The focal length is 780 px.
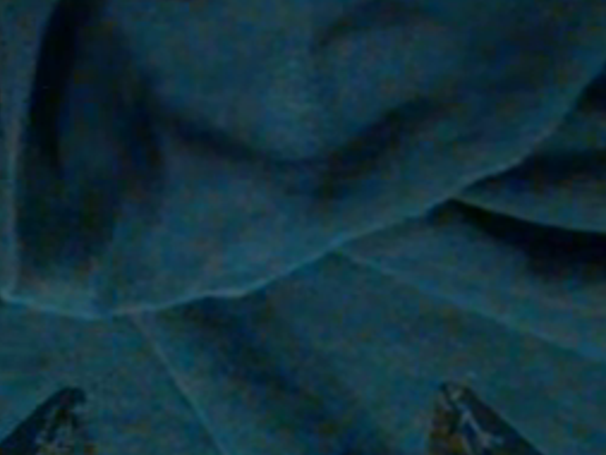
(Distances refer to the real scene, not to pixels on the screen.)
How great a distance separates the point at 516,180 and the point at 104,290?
0.279 ft

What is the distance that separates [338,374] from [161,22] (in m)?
0.084

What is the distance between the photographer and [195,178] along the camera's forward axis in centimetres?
14.5

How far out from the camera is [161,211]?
0.143 meters

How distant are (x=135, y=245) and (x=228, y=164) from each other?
0.076 feet

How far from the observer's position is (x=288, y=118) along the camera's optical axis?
148mm

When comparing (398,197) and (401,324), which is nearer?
(398,197)

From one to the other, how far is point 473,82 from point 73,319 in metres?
0.096

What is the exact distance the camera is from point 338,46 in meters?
0.149

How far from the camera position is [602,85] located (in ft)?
0.539

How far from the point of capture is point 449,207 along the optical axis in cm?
16.3

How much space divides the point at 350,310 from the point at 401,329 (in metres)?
0.012

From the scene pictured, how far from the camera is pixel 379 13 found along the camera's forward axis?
0.502ft

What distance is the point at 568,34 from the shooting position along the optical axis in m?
0.155

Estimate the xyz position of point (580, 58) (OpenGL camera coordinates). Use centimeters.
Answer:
(5.5, 3.4, -15.5)

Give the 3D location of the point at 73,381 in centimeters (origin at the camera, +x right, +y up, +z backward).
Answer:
(-4.9, -3.3, -16.7)

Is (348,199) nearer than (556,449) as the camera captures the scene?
Yes

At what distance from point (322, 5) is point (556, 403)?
0.102 metres

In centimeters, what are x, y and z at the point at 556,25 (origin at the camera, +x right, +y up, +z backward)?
(5.1, 4.1, -15.6)

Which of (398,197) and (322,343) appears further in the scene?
(322,343)

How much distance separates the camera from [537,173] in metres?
0.163
